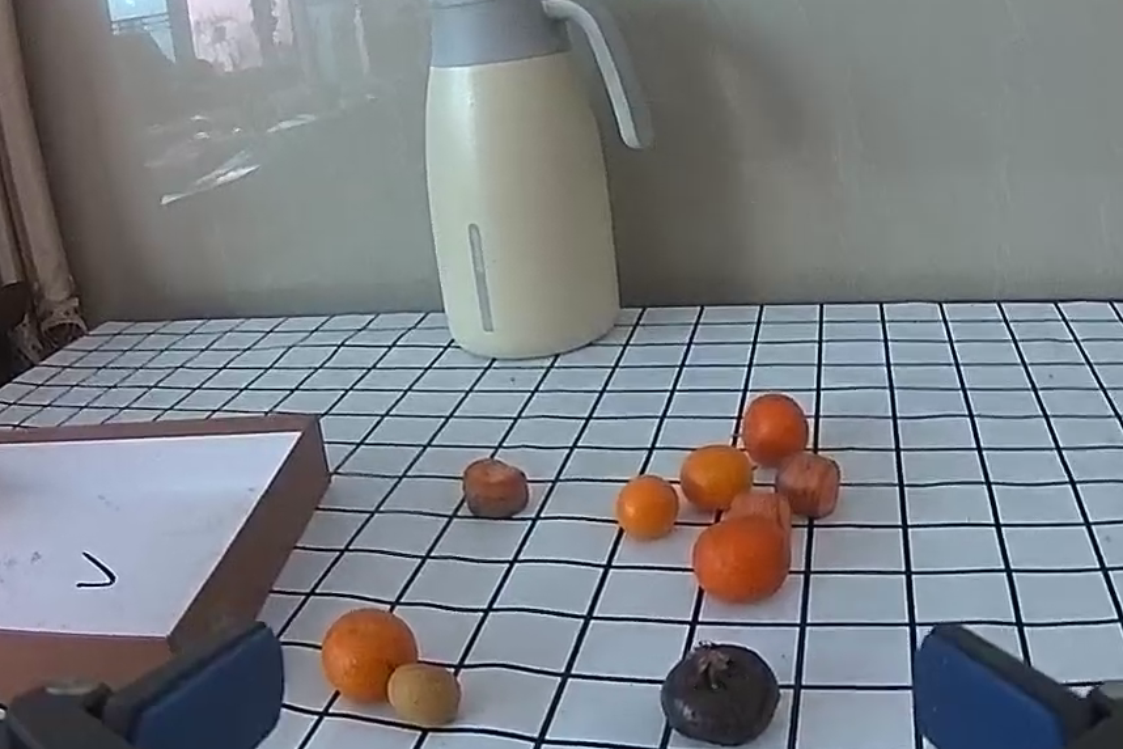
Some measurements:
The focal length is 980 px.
### What would you say the width of the dark wrinkled fruit at x=724, y=690 is?
Options: 6.4 cm | 4.3 cm
4.3 cm

### Which is nearer in depth, the dark wrinkled fruit at x=724, y=690 or the shallow brown box at x=18, y=561?
Options: the shallow brown box | the dark wrinkled fruit
the dark wrinkled fruit

### Figure out whether the small tan fruit at x=426, y=690 or the cream thermos jug at x=520, y=199 is nearer the camera.
Options: the small tan fruit | the cream thermos jug
the small tan fruit

